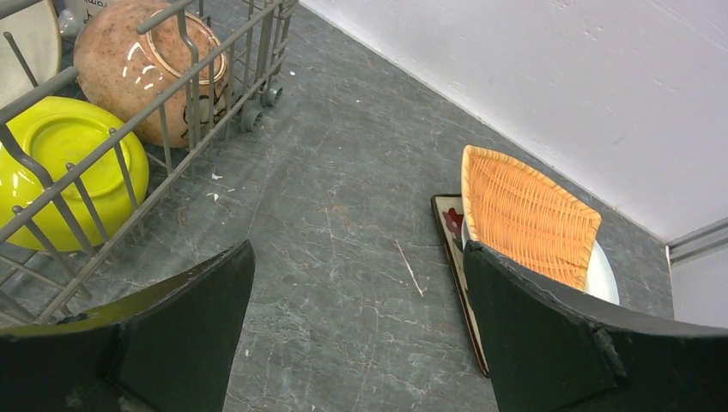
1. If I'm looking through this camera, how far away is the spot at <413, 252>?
426mm.
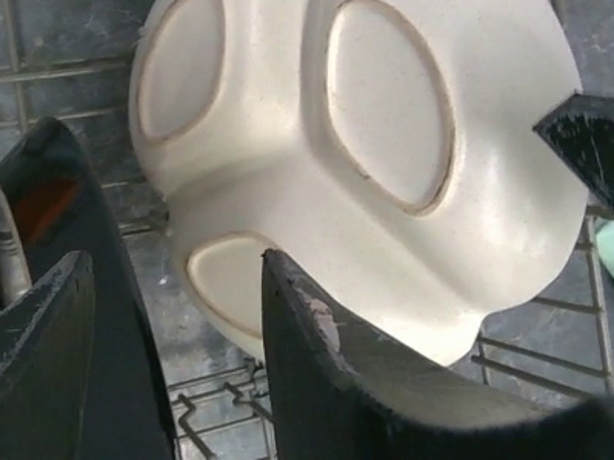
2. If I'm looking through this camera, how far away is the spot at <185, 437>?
410mm.
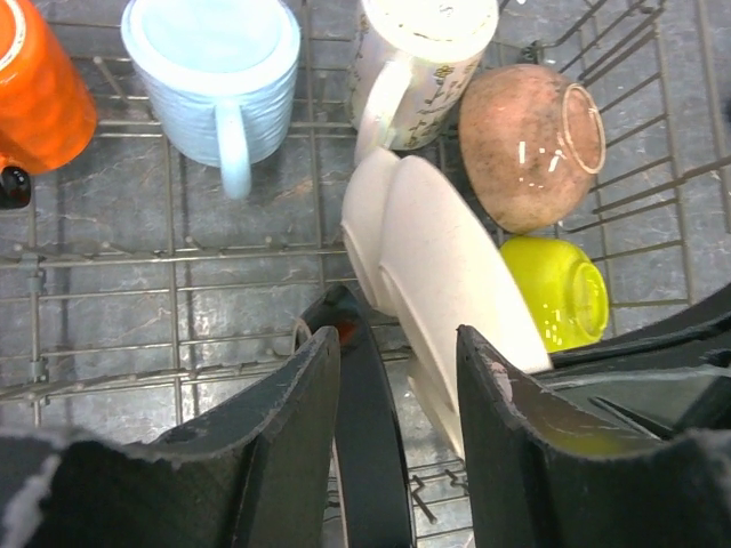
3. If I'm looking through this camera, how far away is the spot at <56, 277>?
389mm.
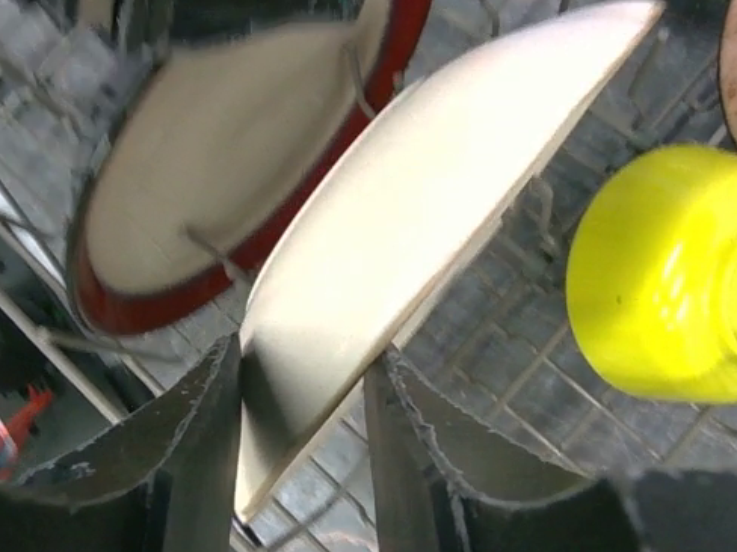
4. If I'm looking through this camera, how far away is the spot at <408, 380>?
114mm.
